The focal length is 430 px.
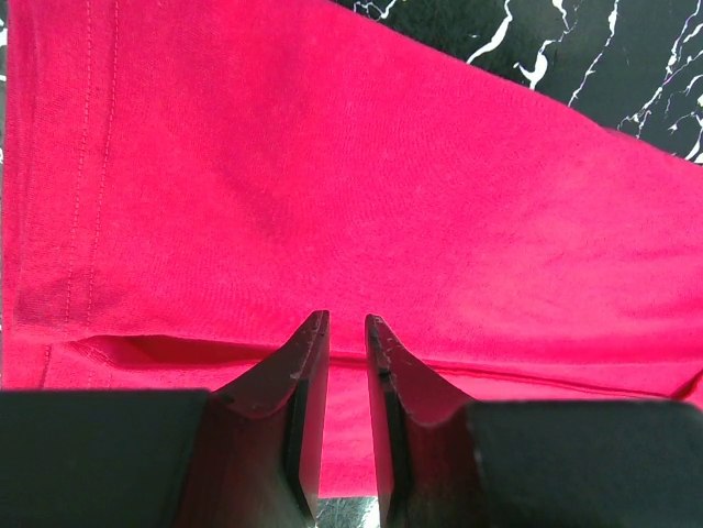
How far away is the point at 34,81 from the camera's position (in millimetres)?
129

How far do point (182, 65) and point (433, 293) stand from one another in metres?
0.14

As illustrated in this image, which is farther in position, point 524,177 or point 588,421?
point 524,177

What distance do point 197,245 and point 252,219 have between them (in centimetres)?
2.3

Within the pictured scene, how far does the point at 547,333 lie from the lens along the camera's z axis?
0.25 meters

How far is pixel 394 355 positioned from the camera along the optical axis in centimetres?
10.1

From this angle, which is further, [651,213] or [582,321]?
[582,321]

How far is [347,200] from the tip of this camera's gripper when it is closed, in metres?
0.06

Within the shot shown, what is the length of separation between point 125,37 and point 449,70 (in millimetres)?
113

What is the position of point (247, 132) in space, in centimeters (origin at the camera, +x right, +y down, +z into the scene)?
(-3.8, -4.9, 15.4)

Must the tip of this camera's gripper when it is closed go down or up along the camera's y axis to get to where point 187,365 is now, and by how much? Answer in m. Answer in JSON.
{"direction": "down", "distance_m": 0.021}

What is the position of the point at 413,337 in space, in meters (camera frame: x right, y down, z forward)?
(0.030, 0.035, 0.216)

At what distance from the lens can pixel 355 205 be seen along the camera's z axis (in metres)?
0.18

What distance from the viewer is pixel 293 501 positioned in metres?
0.08

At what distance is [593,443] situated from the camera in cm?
3.2

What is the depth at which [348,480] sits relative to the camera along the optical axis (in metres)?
0.25

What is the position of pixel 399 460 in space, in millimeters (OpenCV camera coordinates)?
(7, 28, 62)

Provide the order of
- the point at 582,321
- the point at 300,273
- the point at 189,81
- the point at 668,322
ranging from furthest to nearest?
the point at 668,322 → the point at 582,321 → the point at 300,273 → the point at 189,81

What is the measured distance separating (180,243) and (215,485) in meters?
0.13

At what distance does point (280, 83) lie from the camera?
0.491 feet

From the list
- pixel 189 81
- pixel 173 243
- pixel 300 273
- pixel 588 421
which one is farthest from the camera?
pixel 300 273

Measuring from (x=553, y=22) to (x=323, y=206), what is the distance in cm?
12.1

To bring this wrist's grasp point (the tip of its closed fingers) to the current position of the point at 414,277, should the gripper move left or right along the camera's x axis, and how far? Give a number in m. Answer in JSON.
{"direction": "right", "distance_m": 0.031}

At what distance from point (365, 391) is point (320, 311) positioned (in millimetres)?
92

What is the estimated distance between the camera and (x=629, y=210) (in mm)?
223

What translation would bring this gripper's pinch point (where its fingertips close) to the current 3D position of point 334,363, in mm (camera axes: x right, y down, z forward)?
(-7, 26, 56)

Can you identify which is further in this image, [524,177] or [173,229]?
[524,177]
